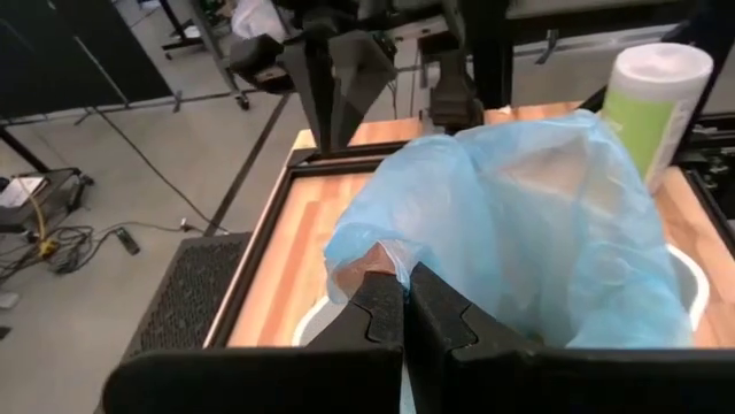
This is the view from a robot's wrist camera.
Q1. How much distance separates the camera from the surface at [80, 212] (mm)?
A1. 2363mm

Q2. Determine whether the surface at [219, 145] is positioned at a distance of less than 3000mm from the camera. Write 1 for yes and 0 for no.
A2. 1

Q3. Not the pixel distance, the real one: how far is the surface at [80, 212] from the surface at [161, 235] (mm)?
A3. 793mm

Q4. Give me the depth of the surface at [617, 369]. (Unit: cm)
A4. 4cm

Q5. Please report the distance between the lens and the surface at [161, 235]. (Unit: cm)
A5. 203cm

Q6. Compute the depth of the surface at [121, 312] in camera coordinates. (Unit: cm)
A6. 171cm

